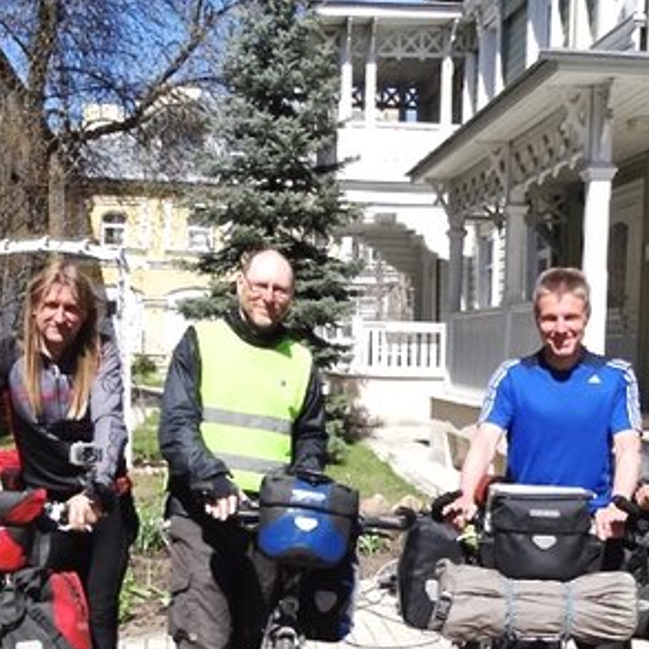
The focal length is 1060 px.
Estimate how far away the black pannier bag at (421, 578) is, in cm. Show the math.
Endpoints: (448, 525), (402, 619)
Actual span ~ 35.0 cm
Apparent span = sqrt((448 - 402)**2 + (619 - 525)**2) = 105 px
Distance from the camera = focal length * actual span / apparent span = 1060 * 35.0 / 105 = 353.3 cm
